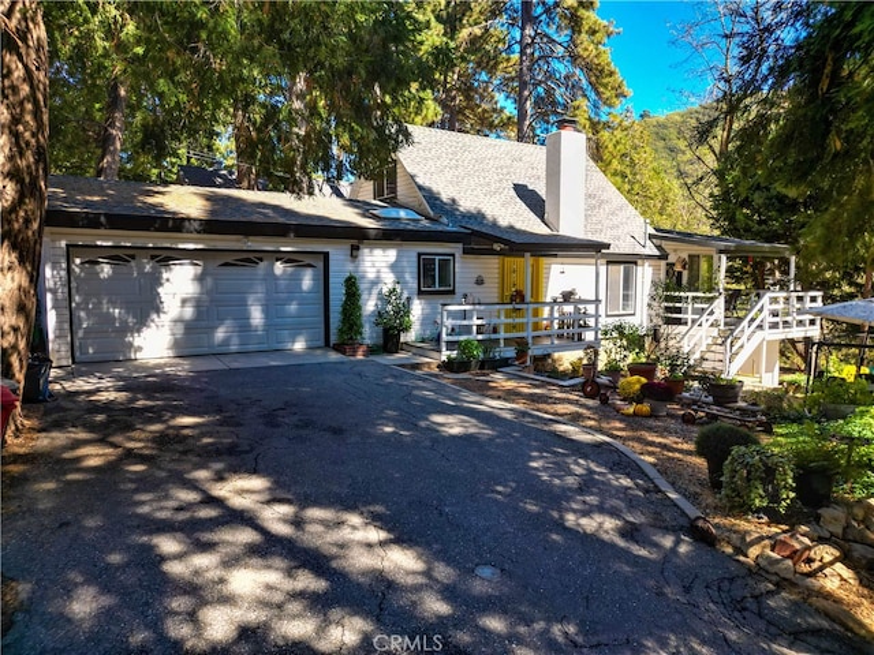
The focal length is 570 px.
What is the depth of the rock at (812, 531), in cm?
473.0
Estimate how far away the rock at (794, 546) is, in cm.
436.7
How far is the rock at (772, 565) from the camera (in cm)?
421.9
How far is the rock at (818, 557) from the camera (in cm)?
436.3
